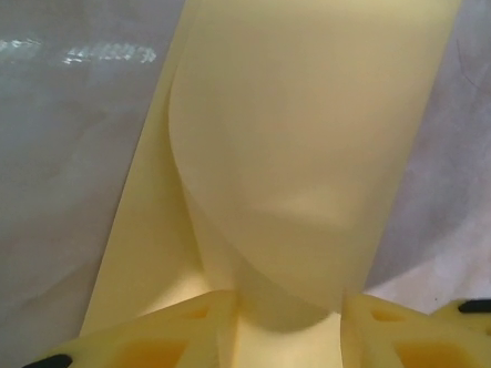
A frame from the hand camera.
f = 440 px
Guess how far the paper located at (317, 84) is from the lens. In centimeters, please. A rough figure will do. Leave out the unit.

12

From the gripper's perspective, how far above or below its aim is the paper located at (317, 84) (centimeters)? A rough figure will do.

4 up

